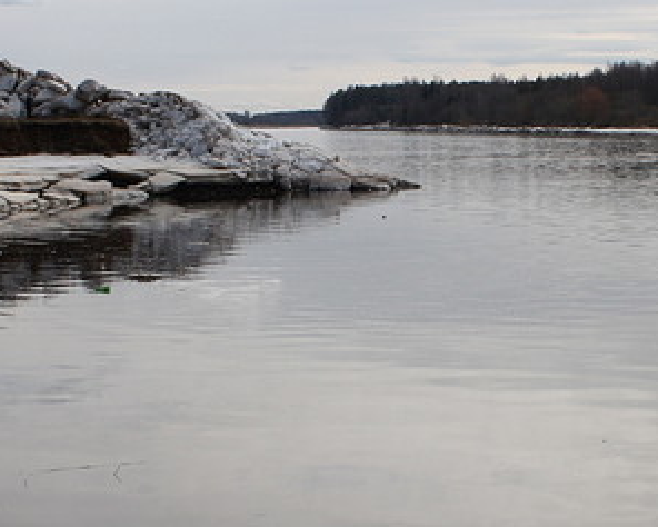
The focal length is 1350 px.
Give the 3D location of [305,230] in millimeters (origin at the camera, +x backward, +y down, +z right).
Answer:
(-28223, -688, -455)

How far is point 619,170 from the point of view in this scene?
55.8 m

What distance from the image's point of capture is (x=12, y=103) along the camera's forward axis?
44.7 metres

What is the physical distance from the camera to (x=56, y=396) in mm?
10564

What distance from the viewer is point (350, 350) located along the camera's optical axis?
12561 mm

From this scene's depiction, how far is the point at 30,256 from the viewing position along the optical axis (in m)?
22.3

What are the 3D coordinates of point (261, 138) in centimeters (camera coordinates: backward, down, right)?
(-4647, -422, -224)

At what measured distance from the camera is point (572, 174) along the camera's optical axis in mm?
52328

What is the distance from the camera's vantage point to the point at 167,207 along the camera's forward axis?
35.3 meters

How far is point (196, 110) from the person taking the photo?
46382 mm

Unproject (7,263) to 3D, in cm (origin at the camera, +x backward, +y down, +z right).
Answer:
(-2115, 0, -478)

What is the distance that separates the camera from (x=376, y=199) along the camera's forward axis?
3952 cm
